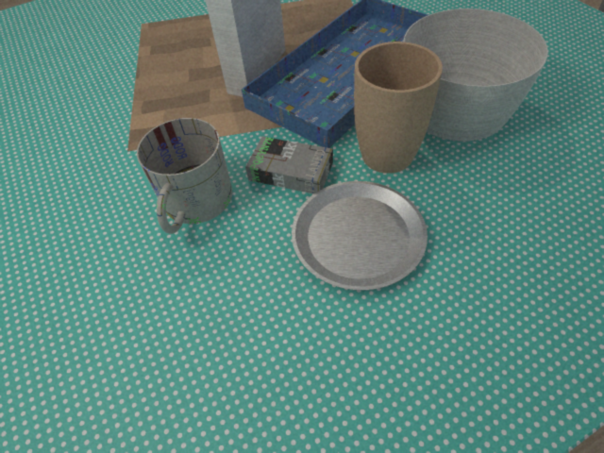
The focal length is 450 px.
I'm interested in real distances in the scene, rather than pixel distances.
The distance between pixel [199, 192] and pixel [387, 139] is 228 millimetres.
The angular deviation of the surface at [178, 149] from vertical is 1°.
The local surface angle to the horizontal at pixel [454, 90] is 87°.
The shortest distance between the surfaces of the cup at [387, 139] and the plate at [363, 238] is 27 millimetres.
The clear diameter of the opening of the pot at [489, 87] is 175 millimetres.
